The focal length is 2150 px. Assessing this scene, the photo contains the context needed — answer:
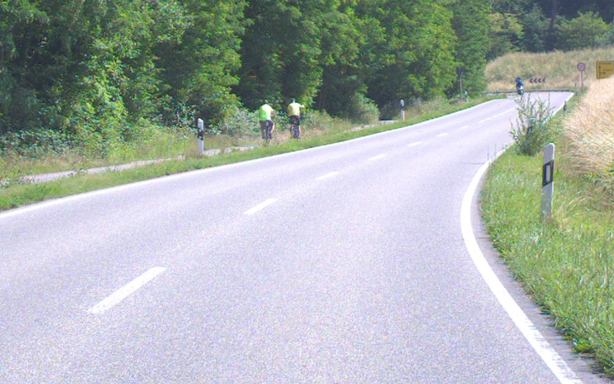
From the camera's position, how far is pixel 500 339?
14064 millimetres

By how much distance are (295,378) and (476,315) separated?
3.83 meters

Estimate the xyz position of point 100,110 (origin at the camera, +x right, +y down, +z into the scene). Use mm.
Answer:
(-5899, -2320, 61270)

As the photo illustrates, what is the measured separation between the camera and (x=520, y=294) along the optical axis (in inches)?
672

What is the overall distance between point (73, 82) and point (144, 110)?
940 centimetres

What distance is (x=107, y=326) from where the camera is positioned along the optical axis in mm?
14299

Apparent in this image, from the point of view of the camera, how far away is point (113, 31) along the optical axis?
61.0 metres

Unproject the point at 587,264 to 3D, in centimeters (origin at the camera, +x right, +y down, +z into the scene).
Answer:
(233, 60, 1785)

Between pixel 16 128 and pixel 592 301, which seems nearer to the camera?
pixel 592 301

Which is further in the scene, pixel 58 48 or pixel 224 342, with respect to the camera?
pixel 58 48

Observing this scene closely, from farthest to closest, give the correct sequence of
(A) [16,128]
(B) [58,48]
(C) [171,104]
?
(C) [171,104]
(B) [58,48]
(A) [16,128]

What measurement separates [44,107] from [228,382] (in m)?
46.8

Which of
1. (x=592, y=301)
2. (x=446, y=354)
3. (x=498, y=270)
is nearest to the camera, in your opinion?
(x=446, y=354)

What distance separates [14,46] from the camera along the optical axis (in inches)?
2231

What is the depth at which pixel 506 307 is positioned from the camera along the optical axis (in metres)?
16.0

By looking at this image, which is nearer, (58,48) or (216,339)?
(216,339)

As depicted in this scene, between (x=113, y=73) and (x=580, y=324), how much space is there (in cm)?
5041

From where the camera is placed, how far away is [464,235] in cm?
2416

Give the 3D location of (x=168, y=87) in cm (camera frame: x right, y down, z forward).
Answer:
(-457, -341, 7088)

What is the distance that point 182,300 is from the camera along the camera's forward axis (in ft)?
52.6

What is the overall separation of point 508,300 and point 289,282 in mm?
2169

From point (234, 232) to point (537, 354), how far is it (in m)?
11.2

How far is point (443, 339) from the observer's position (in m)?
13.8
